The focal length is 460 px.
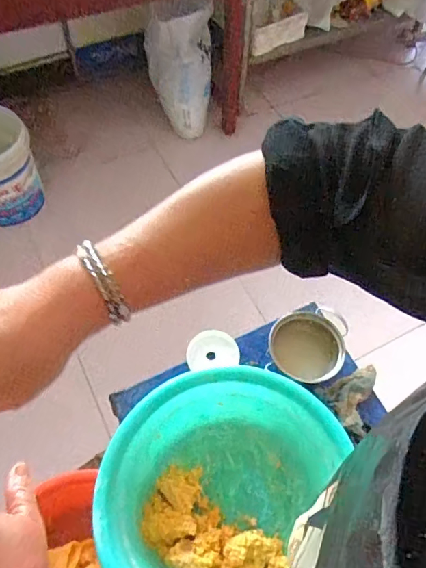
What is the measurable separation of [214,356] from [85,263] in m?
0.74

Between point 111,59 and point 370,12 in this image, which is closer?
point 111,59

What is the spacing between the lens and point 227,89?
2.00m

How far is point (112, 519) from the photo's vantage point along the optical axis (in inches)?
28.70

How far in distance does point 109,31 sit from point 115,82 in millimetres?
188

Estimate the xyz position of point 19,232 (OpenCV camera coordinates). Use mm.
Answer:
(-776, -207, 1897)

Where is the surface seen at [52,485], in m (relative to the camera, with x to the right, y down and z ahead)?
(-0.383, 0.483, 1.125)

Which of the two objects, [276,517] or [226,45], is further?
[226,45]

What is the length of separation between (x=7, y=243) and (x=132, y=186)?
61.1 centimetres

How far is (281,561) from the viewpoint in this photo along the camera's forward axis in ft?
2.63

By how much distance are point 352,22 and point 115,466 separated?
7.406 ft

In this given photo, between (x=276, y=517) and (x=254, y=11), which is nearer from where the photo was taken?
(x=276, y=517)

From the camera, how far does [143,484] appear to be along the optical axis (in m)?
0.84

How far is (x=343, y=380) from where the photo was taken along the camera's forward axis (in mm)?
993

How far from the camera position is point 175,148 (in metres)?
2.07

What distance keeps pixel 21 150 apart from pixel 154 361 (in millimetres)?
877

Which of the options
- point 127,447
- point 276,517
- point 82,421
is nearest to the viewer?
point 127,447

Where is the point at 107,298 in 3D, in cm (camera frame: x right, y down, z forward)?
(-6.7, 0.9, 29.9)

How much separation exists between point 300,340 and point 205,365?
213mm

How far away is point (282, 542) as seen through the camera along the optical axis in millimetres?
845

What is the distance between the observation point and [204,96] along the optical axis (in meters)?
1.96

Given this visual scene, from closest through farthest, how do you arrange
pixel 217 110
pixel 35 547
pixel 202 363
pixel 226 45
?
pixel 35 547
pixel 202 363
pixel 226 45
pixel 217 110

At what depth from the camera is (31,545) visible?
33.9 cm
